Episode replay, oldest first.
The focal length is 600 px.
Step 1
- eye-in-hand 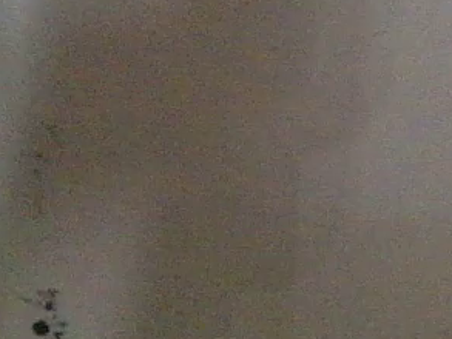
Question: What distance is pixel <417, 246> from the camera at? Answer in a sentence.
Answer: The z-distance from the camera to pixel <417, 246> is 6.1 centimeters.

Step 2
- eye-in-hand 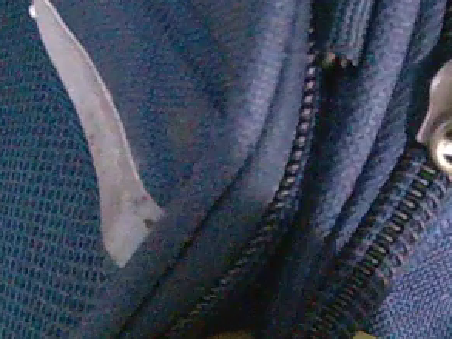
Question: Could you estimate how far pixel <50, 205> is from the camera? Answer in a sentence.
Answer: From where the picture was taken, pixel <50, 205> is about 10.1 centimeters away.

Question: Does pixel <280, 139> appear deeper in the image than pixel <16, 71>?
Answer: no

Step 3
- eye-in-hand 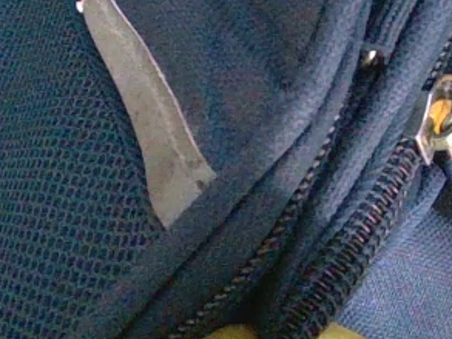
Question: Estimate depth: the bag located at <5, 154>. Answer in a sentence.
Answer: The bag located at <5, 154> sits 12.1 centimeters from the camera.

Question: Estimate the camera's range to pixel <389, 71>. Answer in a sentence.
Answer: Seen from the camera, pixel <389, 71> lies at a depth of 8.1 centimeters.

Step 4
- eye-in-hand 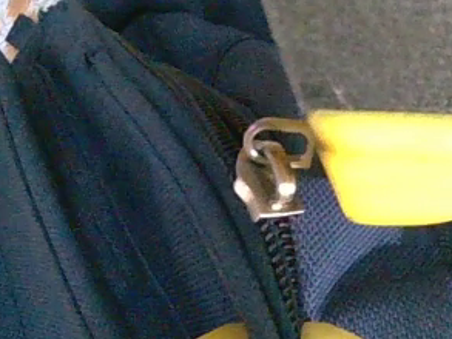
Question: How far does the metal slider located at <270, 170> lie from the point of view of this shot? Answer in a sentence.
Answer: The z-distance from the camera to the metal slider located at <270, 170> is 9.5 centimeters.

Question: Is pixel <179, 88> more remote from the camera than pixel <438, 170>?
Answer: yes

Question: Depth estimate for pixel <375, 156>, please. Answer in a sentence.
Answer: Measured from the camera, pixel <375, 156> is 6.1 centimeters away.

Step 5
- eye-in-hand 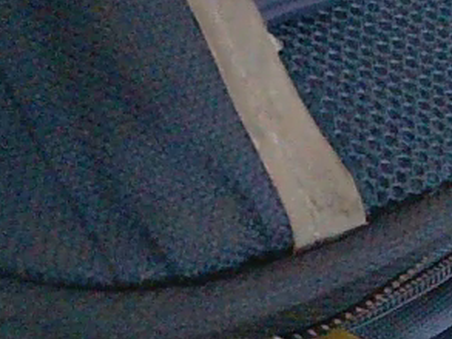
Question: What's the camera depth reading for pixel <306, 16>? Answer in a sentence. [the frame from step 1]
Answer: Relative to the camera, pixel <306, 16> sits at a depth of 5.4 centimeters.

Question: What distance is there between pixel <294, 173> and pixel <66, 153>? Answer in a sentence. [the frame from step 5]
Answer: The estimated distance from pixel <66, 153> to pixel <294, 173> is 2.6 centimeters.

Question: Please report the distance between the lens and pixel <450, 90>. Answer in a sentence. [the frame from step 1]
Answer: The camera's distance to pixel <450, 90> comes out to 5.8 centimeters.

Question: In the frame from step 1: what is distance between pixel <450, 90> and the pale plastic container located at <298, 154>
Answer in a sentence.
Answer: Going straight from pixel <450, 90> to the pale plastic container located at <298, 154> covers 1.7 centimeters.

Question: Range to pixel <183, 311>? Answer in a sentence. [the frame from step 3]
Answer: In camera coordinates, pixel <183, 311> has a depth of 8.1 centimeters.

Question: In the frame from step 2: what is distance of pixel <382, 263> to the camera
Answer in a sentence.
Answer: Pixel <382, 263> appears at a camera distance of 7.1 centimeters.

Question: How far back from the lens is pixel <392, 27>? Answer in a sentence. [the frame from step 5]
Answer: The distance between the lens and pixel <392, 27> is 8.0 centimeters.

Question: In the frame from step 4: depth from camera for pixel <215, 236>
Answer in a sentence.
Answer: From the lens, pixel <215, 236> is about 10.1 centimeters away.

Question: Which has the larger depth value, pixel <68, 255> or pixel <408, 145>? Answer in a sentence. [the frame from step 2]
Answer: Between pixel <68, 255> and pixel <408, 145>, the object deeper in the scene is pixel <68, 255>.

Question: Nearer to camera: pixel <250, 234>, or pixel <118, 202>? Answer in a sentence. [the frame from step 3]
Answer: Comparing pixel <250, 234> with pixel <118, 202>, the nearer to the camera is pixel <250, 234>.

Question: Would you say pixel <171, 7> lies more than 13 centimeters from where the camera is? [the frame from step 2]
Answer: no

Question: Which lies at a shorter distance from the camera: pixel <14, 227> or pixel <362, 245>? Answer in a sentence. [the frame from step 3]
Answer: Comparing pixel <14, 227> with pixel <362, 245>, the nearer to the camera is pixel <362, 245>.

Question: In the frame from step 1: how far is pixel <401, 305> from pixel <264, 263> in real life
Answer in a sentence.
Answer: The vector from pixel <264, 263> to pixel <401, 305> has a length of 1.6 centimeters.

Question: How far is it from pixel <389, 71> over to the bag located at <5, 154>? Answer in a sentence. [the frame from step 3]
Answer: The Euclidean distance from pixel <389, 71> to the bag located at <5, 154> measures 7.8 centimeters.

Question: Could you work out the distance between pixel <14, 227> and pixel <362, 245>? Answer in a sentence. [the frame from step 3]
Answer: The estimated distance from pixel <362, 245> to pixel <14, 227> is 6.4 centimeters.

